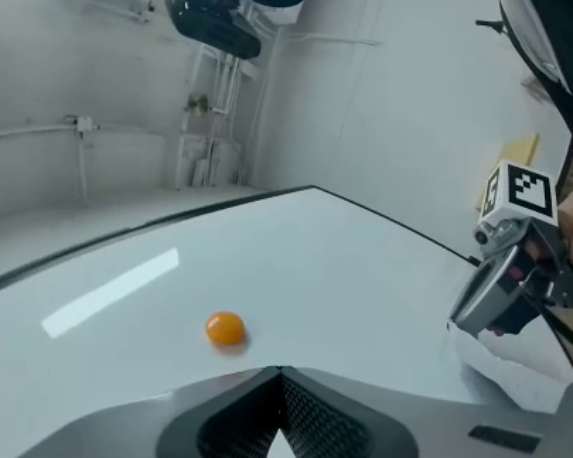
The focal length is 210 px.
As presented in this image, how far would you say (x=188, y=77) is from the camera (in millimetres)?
1442

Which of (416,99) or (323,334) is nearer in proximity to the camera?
(323,334)

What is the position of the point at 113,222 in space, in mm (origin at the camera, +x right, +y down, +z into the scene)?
(-940, -61, 981)

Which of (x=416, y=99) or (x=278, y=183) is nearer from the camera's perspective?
(x=416, y=99)

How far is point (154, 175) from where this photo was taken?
1577 mm

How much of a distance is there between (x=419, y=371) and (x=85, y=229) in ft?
4.382

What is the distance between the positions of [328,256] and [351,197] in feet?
6.373

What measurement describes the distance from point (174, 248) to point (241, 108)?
241.6 cm

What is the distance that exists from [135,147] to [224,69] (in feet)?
3.577

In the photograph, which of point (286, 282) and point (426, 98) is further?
point (426, 98)

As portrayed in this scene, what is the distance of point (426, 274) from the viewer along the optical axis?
1.137 feet

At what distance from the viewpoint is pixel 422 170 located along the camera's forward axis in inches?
69.70

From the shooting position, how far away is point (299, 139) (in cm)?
224.1

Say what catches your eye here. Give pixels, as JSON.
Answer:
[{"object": "paper", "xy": [517, 371]}]

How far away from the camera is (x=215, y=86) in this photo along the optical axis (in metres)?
1.777

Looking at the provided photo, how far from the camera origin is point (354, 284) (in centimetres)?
25.5

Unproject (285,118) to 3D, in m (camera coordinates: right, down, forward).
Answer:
(-0.007, -1.215, 2.249)

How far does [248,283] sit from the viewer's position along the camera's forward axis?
0.205m
